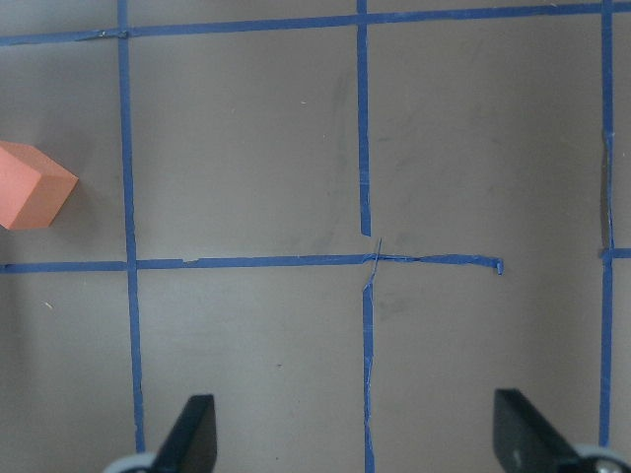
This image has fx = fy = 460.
Which way is the orange cube, left or right of the gripper jaws?
Left, no doubt.

What forward advance puts the fingertips level with the orange cube in metres?
0.267 metres from the fingertips.

